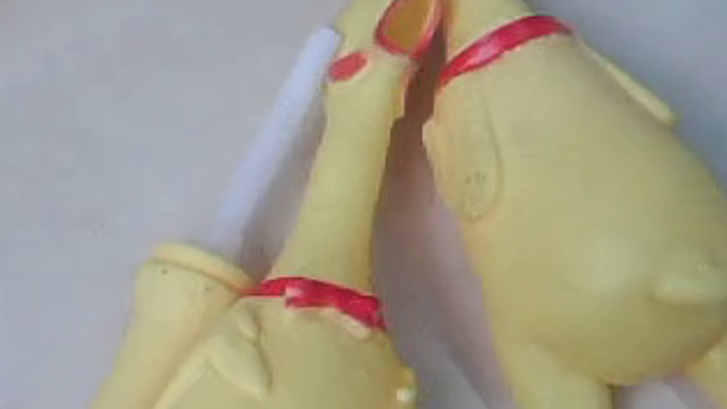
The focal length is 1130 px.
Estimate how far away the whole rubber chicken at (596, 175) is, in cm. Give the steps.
Physical size: about 7.4 cm
Endpoints: (463, 222), (683, 145)
Apparent size = sqrt((683 - 463)^2 + (222 - 145)^2) = 233 px
Depth = focal length * physical size / apparent size = 1130 * 7.4 / 233 = 35.9 cm
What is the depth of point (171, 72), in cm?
44.4
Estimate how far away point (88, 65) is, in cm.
44.3
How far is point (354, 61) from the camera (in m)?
0.400
